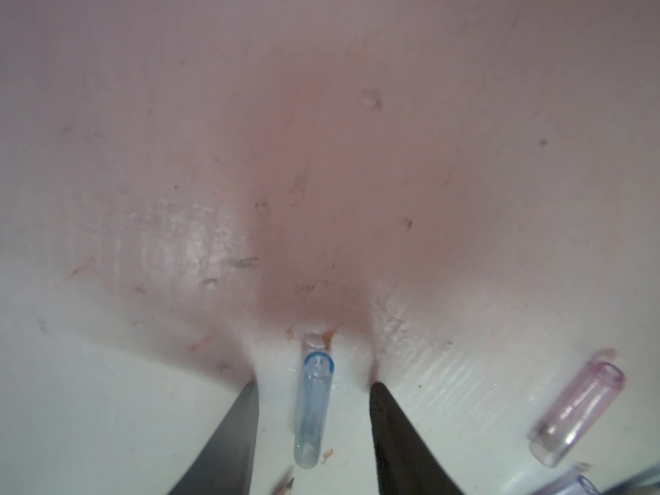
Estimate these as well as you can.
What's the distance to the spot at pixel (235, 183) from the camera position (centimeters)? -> Roughly 6.3 centimeters
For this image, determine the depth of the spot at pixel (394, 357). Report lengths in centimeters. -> Roughly 9.4 centimeters
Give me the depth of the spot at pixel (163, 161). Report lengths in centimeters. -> Roughly 5.9 centimeters
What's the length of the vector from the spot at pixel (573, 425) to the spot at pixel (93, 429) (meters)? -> Roughly 0.190 meters
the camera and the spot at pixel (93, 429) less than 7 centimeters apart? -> No
